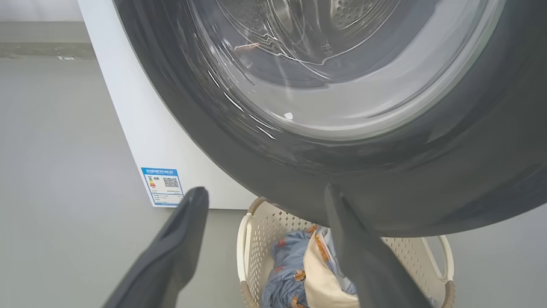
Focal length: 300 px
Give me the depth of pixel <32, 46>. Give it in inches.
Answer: 47.3 in.
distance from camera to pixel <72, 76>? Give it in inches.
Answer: 43.8 in.
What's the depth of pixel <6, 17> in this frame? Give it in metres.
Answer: 1.318 m.
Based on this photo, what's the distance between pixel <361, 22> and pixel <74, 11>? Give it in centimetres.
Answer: 139.3 cm.
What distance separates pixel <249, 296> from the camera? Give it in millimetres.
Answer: 364 mm.
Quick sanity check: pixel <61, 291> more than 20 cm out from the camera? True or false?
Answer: True.
